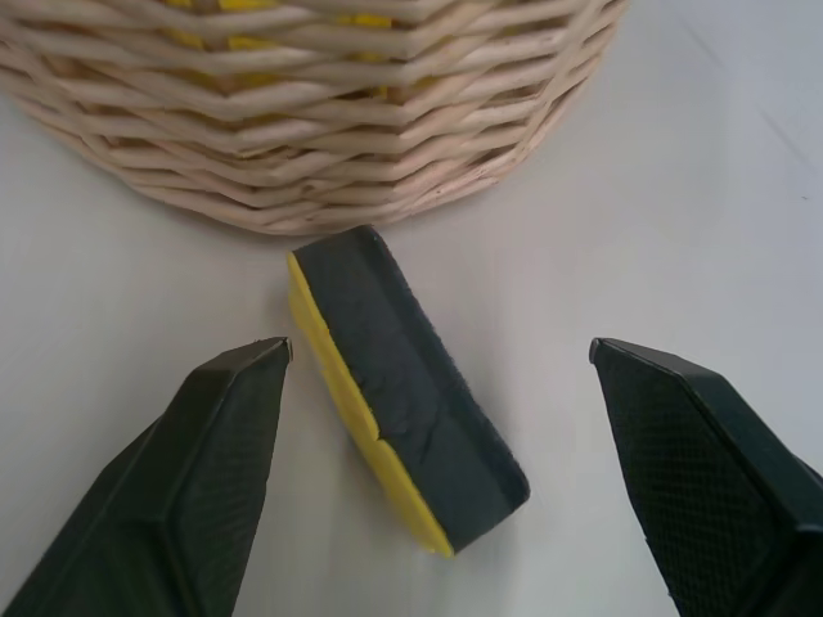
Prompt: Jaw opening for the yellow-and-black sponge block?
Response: 30 mm

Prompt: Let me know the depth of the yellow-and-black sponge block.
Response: 114 mm

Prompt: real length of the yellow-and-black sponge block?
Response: 75 mm

